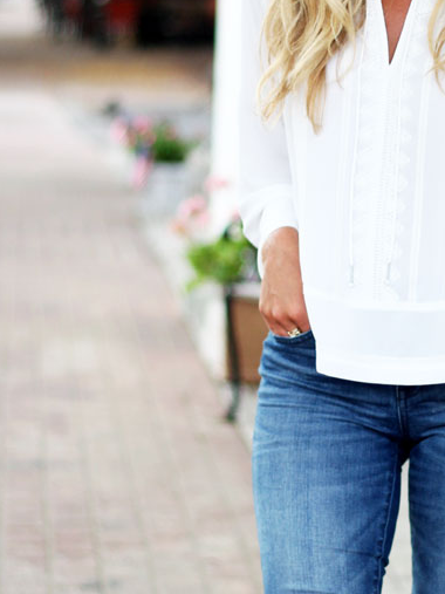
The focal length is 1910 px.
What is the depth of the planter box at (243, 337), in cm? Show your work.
Opposite edges: (245, 289), (245, 386)
True size ≈ 36.4 cm
Apparent size = 386 − 289 = 97 px
Depth = focal length × true size ÷ apparent size = 1910 × 36.4 ÷ 97 = 716.7 cm
